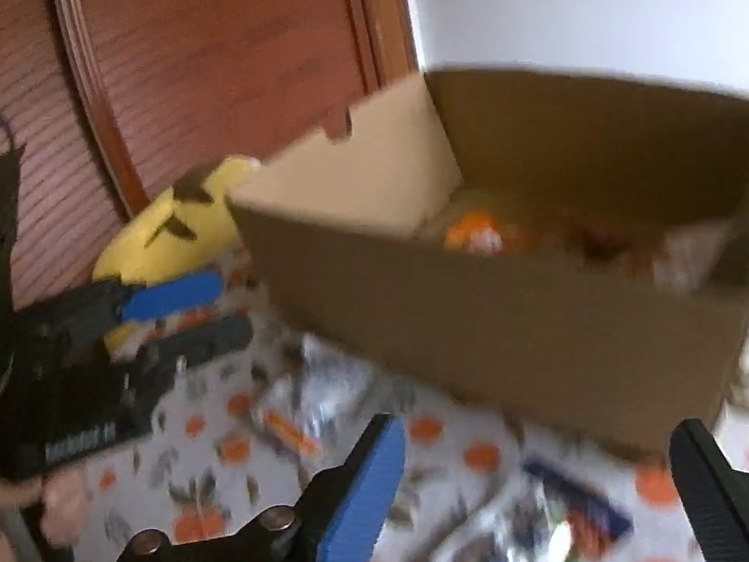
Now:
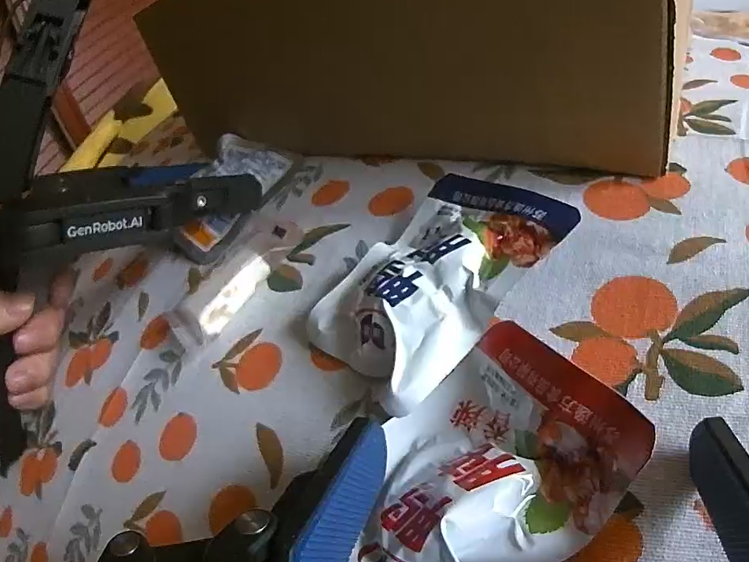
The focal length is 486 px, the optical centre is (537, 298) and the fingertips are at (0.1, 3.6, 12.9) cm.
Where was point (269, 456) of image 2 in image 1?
out of view
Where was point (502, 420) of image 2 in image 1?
out of view
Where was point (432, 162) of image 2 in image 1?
[514, 416]
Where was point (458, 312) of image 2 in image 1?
out of view
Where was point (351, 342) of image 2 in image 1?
out of view
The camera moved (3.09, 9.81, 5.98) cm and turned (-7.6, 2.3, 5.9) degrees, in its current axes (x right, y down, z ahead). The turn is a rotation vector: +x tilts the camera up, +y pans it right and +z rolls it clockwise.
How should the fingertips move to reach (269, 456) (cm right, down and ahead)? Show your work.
Same point in image 1: out of view, so can't triangulate
Depth ≈ 13.1 cm
Right of the camera ≈ -8.5 cm
Down from the camera ≈ 5.0 cm
From the fingertips = (right, down, depth) − fingertips = (-8.5, 5.0, 13.1) − (0.1, 3.6, 12.9) = (-8.6, 1.4, 0.2) cm
Between the fingers? no
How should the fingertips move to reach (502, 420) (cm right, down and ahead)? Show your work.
Same point in image 1: out of view, so can't triangulate
Depth ≈ 12.7 cm
Right of the camera = (x − centre x) × depth ÷ focal length = (502 − 537) × 12.7 ÷ 486 = -0.9 cm
Down from the camera = (y − centre y) × depth ÷ focal length = (420 − 298) × 12.7 ÷ 486 = 3.2 cm
From the fingertips = (right, down, depth) − fingertips = (-0.9, 3.2, 12.7) − (0.1, 3.6, 12.9) = (-1.0, -0.4, -0.2) cm
Between the fingers? yes
